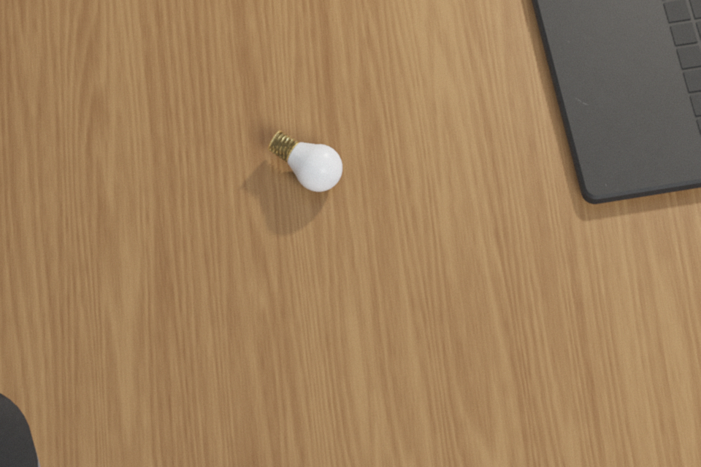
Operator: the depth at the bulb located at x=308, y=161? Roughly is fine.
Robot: 1.6 m.
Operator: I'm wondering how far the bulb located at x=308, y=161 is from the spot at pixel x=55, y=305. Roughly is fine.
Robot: 0.2 m.
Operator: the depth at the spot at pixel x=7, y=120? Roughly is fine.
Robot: 1.6 m.
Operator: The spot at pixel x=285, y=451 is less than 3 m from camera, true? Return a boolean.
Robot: True
